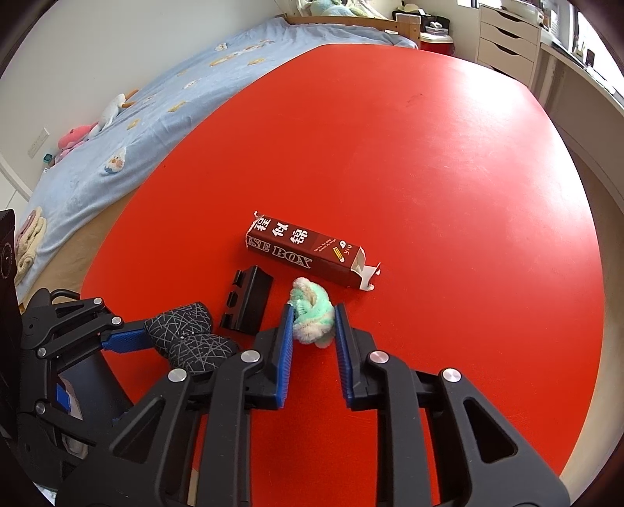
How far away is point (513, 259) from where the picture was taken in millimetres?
126

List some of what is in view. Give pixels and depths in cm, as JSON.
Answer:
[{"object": "green-and-white fluffy wad", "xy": [312, 314], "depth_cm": 11.5}, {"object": "carton", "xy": [307, 254], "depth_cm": 14.2}, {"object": "blue cover", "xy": [155, 90], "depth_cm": 88.4}]

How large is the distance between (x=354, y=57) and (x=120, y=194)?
64.2cm

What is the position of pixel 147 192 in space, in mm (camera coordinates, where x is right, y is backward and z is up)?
(-203, -239, 75)

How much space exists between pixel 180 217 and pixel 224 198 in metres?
0.048

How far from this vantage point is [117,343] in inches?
4.04

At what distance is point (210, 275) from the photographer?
164 mm

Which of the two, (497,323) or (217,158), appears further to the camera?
(217,158)

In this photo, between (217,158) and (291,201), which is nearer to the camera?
(291,201)

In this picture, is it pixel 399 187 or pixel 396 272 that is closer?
pixel 396 272

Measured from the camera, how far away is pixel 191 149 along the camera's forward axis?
0.262 metres

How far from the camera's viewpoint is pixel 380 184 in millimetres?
177

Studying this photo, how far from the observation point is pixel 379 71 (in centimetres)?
29.7

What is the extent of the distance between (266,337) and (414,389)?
0.201 feet

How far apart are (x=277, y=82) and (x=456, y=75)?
1.040ft

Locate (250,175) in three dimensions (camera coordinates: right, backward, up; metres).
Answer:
(-0.057, -0.209, 0.072)

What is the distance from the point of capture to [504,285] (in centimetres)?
12.1

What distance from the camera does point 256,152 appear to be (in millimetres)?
226
